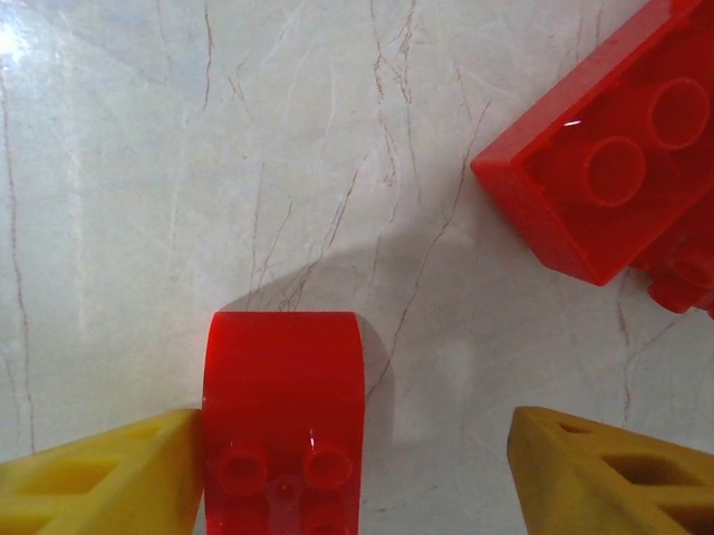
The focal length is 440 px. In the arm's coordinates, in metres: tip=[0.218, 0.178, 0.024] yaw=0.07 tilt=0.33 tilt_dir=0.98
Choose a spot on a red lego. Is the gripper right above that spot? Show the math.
Red lego: pixel (283, 376)
Spot straight below the gripper: (358, 434)
Offset right in the picture ≈ -0.015 m
Offset up in the picture ≈ 0.019 m
Picture right, in the arm's axes = (cos(yaw), sin(yaw)) = (cos(0.07), sin(0.07)) = (0.998, 0.070)
Picture up, in the arm's axes = (-sin(yaw), cos(yaw)) = (-0.070, 0.998)
Move = offset right × picture right + offset up × picture up = -0.015 × (0.998, 0.070) + 0.019 × (-0.070, 0.998) = (-0.016, 0.018) m
New position = tip + move = (0.218, 0.178) + (-0.016, 0.018) = (0.202, 0.196) m
Length of the move = √((-0.016)² + 0.018²) = 0.024 m
Lined up (within 0.02 m)? 0.024 ≥ 0.02, so no
